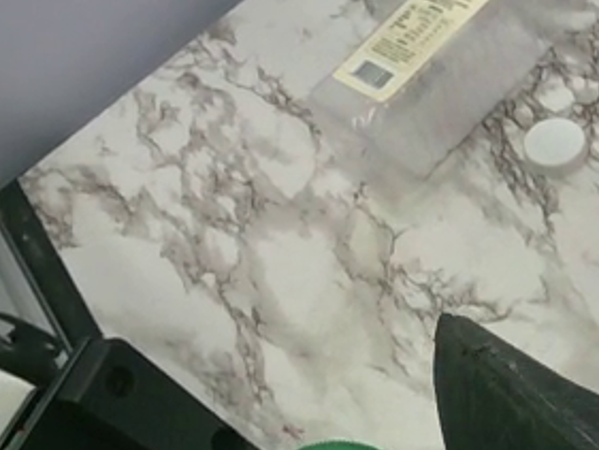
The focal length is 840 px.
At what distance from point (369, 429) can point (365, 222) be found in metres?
0.150

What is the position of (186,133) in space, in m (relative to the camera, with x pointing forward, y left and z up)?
(0.704, 0.096, 0.077)

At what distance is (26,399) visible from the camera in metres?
0.216

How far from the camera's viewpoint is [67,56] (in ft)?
2.440

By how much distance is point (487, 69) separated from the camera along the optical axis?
0.581 metres

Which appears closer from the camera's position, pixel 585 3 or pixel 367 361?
pixel 367 361

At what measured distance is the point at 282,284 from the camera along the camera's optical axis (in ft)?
1.948

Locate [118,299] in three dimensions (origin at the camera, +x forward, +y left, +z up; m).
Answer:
(0.638, 0.140, -0.058)

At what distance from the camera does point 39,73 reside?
739mm

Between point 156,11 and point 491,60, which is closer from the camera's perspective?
point 491,60

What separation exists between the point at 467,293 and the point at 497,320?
0.089 feet

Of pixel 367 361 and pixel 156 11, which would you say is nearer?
pixel 367 361

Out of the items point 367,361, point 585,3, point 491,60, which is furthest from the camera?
point 585,3

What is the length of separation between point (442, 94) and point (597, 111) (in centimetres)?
10.8

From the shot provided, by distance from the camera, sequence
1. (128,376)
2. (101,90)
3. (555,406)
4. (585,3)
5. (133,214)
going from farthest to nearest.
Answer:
(101,90), (133,214), (585,3), (128,376), (555,406)

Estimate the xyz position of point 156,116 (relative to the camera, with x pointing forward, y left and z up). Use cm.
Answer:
(72.7, 12.5, 9.5)

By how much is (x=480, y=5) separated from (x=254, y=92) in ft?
0.713

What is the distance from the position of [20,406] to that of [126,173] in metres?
0.502

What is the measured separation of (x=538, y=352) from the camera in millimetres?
507

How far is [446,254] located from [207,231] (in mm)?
186

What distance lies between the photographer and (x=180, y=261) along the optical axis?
25.04 inches

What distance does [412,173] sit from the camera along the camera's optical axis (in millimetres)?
593

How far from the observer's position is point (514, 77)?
606mm
